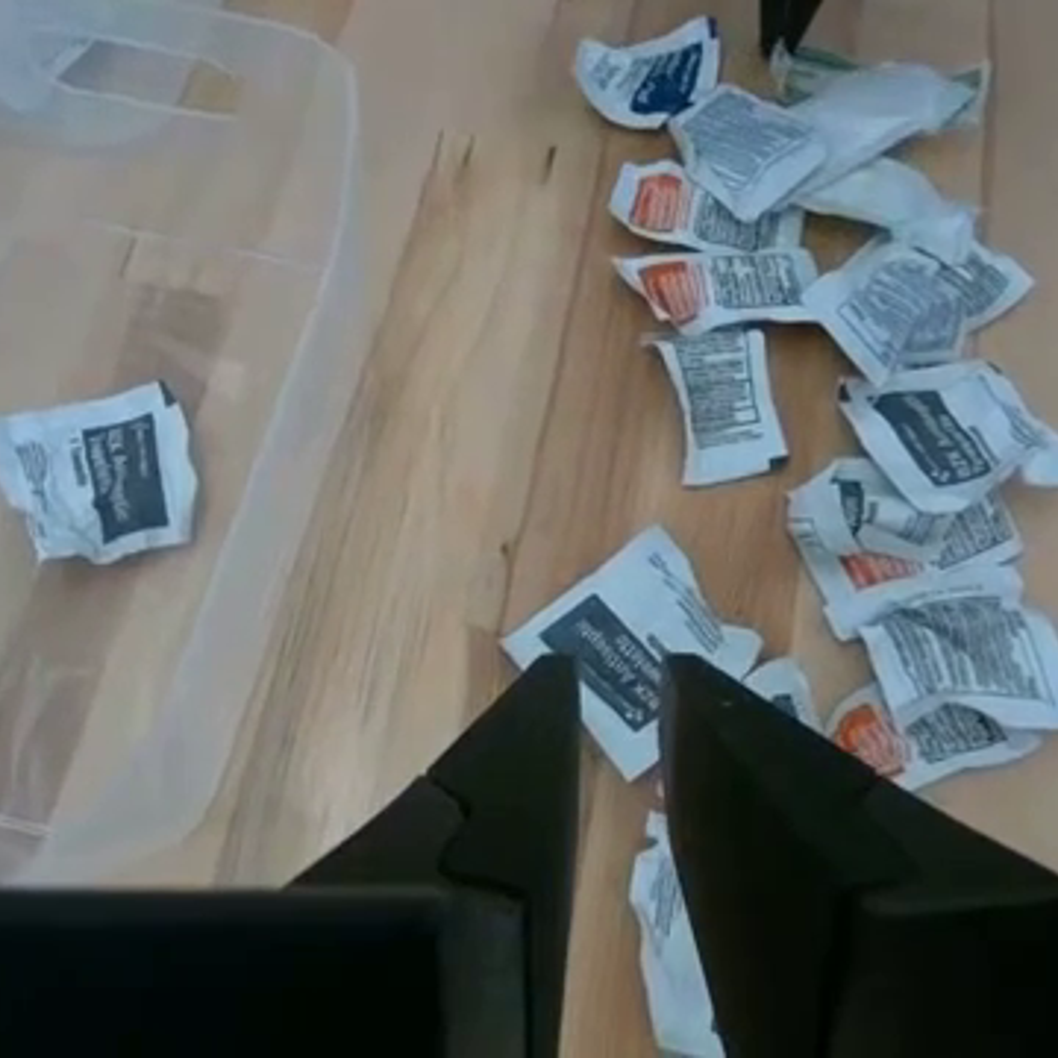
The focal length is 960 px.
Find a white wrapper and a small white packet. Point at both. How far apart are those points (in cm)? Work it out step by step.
White wrapper: pixel (642, 77), depth: about 31.4 cm
Small white packet: pixel (95, 471), depth: about 25.9 cm
Difference across the image: about 20.6 cm
Depth difference = 31.4 - 25.9 = 5.5 cm
Distance = sqrt(difference across the image^2 + depth difference^2) = sqrt(20.6^2 + 5.5^2) = 21.3 cm
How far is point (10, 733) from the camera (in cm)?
24.3
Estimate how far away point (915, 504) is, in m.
0.245
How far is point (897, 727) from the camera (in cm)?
23.9
